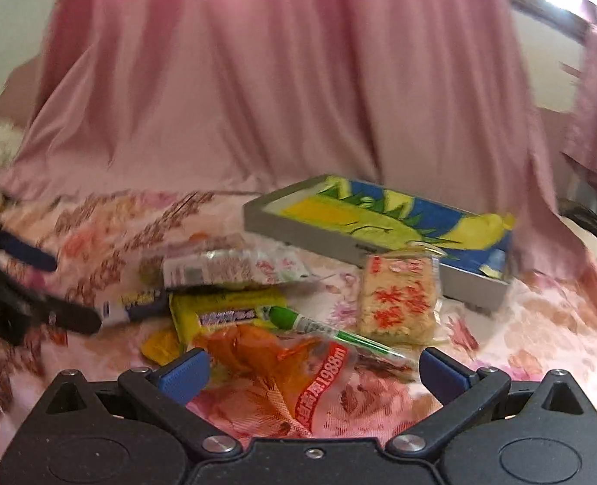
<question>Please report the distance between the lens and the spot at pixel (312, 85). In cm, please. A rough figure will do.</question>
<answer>56 cm</answer>
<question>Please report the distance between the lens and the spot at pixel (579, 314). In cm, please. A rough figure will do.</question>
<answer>28 cm</answer>
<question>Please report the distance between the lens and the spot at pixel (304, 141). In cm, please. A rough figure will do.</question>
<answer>60 cm</answer>
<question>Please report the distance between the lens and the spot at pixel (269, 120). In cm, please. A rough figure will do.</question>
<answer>58 cm</answer>
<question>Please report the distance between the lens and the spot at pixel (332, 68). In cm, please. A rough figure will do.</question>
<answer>55 cm</answer>
